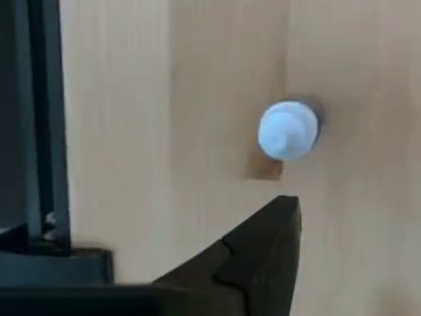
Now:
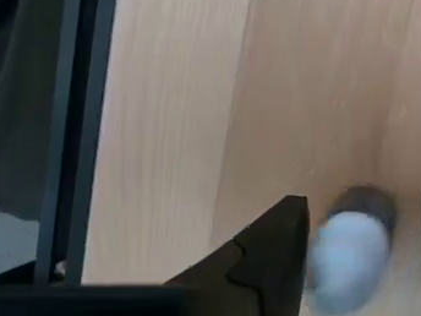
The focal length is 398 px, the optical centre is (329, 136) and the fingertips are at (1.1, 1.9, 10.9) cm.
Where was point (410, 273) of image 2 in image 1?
[323, 172]
